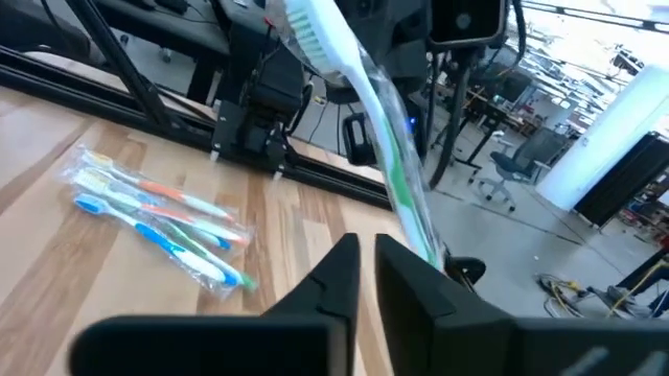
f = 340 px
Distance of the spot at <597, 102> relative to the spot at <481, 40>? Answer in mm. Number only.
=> 5837
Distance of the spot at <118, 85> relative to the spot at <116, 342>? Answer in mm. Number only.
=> 652
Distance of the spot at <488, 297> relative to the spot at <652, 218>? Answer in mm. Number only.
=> 4445
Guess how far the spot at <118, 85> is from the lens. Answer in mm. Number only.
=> 562
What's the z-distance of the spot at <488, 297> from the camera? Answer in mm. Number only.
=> 2359
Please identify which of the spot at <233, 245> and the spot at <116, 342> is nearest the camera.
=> spot at <116, 342>
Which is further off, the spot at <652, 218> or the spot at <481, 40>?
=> spot at <652, 218>
